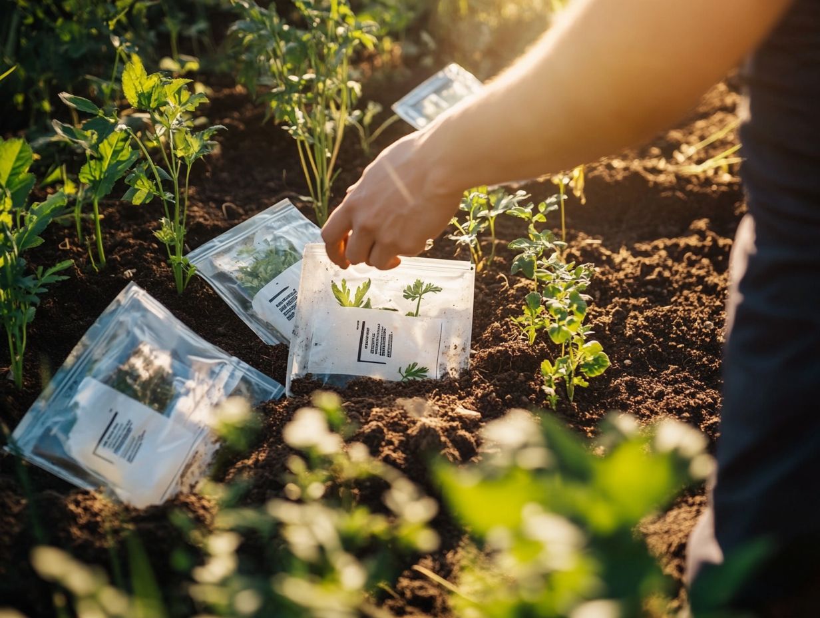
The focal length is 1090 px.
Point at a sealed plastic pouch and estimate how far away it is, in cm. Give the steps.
Location: (135, 403)
Edge pixels: (29, 460), (229, 355)
Size in the image = sqrt((229 - 29)^2 + (460 - 355)^2) = 226 px
Physical size: about 17.9 cm
Depth = focal length * physical size / size in the image = 1090 * 17.9 / 226 = 86.3 cm
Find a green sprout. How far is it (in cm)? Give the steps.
Location: (172, 150)
Edge pixels: (138, 56), (181, 293)
Size in the image = sqrt((181 - 138)^2 + (293 - 56)^2) = 241 px
Physical size: about 20.9 cm
Depth = focal length * physical size / size in the image = 1090 * 20.9 / 241 = 94.5 cm
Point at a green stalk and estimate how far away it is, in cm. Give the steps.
Location: (176, 214)
Edge pixels: (170, 123), (180, 292)
Size in the image = sqrt((180 - 170)^2 + (292 - 123)^2) = 169 px
Physical size: about 15.5 cm
Depth = focal length * physical size / size in the image = 1090 * 15.5 / 169 = 100.0 cm
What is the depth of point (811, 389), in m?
0.738
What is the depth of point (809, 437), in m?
0.742
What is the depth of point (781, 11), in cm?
69.6
